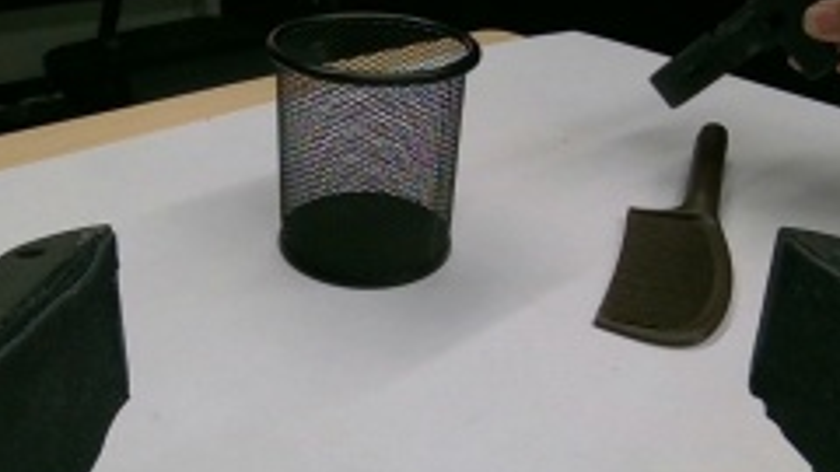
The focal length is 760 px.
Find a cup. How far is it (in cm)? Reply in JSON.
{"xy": [383, 204], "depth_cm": 32.0}
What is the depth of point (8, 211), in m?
0.382
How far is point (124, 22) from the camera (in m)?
1.554
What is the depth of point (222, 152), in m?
0.453
